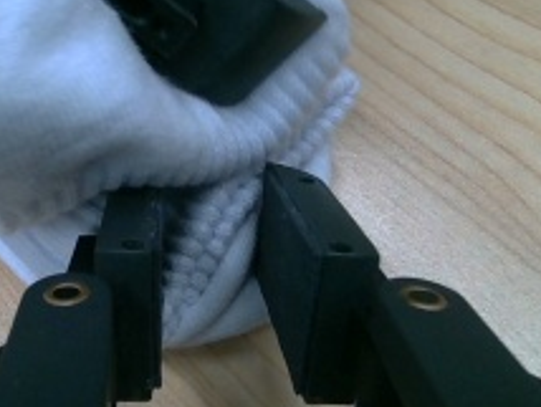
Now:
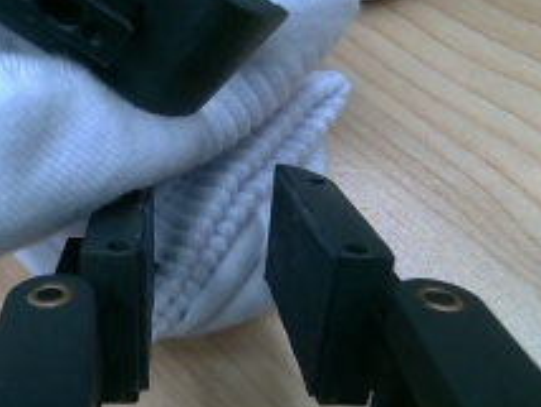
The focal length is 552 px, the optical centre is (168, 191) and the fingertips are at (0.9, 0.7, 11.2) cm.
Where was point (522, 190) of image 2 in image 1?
[538, 177]
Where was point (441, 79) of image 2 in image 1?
[450, 56]
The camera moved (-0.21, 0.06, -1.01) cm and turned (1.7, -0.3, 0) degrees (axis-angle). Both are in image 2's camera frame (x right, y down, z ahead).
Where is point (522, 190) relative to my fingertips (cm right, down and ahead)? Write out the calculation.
In image 1: (538, 177)
Lens distortion: small
Corrected for the turn = (538, 177) rotated by (-1.7, 0.3, 0) degrees = (542, 193)
Disparity in x = 542 - 522 = 20 px
Pixels from centre = 542 - 168 = 374 px
Depth = (focal length × move right - pixels from centre × move ahead) / disparity = (552 × (-0.21) - 374 × (-1.01)) / 20 = (-115.92 - (-377.74)) / 20 = 261.82 / 20 = 13.1 cm
Right of the camera = (x - centre x) × depth / focal length = (522 - 168) × 13.1 / 552 = 8.4 cm
Down from the camera = (y - centre y) × depth / focal length = (190 - 191) × 13.1 / 552 = 0.0 cm
From the fingertips = (right, down, depth) - fingertips = (8.4, 0.0, 13.1) - (0.9, 0.7, 11.2) = (7.5, -0.7, 1.9) cm
Between the fingers? no
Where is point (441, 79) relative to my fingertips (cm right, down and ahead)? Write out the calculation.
In image 1: (450, 56)
Lens distortion: small
Corrected for the turn = (450, 56) rotated by (-1.7, 0.3, 0) degrees = (452, 73)
Disparity in x = 452 - 441 = 11 px
Pixels from centre = 452 - 168 = 284 px
Depth = (focal length × move right - pixels from centre × move ahead) / disparity = (552 × (-0.21) - 284 × (-1.01)) / 11 = (-115.92 - (-286.84)) / 11 = 170.92 / 11 = 15.5 cm
Right of the camera = (x - centre x) × depth / focal length = (441 - 168) × 15.5 / 552 = 7.7 cm
Down from the camera = (y - centre y) × depth / focal length = (79 - 191) × 15.5 / 552 = -3.1 cm
From the fingertips = (right, down, depth) - fingertips = (7.7, -3.1, 15.5) - (0.9, 0.7, 11.2) = (6.8, -3.8, 4.3) cm
Between the fingers? no
